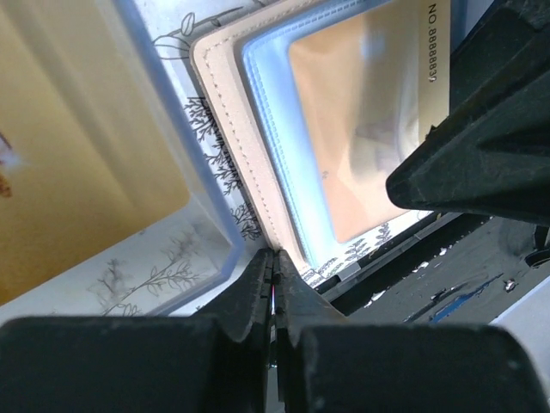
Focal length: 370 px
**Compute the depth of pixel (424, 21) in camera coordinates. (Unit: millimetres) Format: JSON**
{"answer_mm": 119}

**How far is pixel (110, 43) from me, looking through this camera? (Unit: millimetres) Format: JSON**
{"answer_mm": 58}

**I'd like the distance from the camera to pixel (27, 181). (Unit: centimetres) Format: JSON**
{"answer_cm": 6.1}

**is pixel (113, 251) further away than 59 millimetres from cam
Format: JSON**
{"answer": true}

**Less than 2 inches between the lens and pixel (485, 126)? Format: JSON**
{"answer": false}

